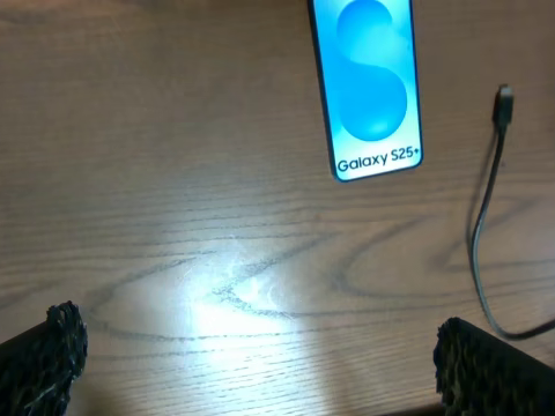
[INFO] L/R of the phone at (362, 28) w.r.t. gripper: right
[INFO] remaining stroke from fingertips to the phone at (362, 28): 23 cm
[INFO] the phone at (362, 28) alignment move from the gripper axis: 7 cm right; 7 cm up
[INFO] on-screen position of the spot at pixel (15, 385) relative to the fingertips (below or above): below
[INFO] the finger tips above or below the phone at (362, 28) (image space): below
